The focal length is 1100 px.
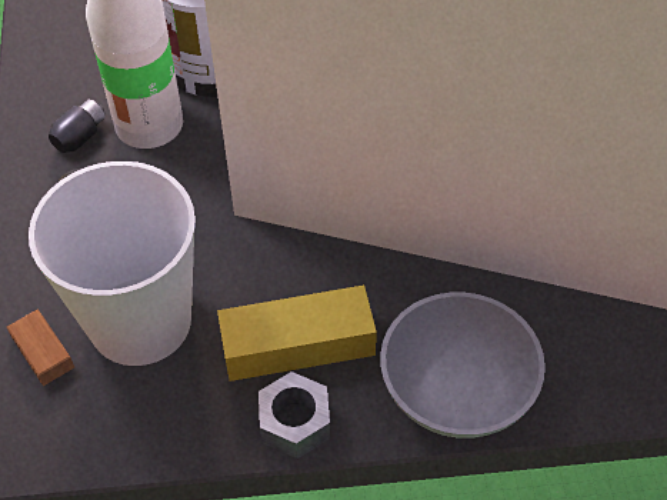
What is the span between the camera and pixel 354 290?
0.644 metres

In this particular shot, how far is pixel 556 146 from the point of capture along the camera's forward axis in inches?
22.80

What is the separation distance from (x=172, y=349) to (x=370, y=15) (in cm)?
23.3

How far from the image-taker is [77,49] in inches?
31.46

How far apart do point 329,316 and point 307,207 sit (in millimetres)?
82

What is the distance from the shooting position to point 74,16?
0.819 meters

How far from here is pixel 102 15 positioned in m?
0.654

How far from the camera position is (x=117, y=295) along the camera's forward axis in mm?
561

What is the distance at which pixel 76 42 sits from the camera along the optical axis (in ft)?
2.636

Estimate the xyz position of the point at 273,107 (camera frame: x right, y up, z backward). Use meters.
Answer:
(-0.033, 0.079, -0.615)

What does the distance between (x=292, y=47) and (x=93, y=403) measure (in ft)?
0.769

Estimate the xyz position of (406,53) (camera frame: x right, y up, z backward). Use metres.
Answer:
(0.036, 0.098, -0.554)

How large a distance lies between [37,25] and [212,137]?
0.177 meters

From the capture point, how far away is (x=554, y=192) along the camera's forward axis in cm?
60.8

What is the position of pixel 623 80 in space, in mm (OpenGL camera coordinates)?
(138, 80, -531)

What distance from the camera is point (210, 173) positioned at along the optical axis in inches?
28.75

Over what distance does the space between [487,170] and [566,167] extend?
4.3 centimetres
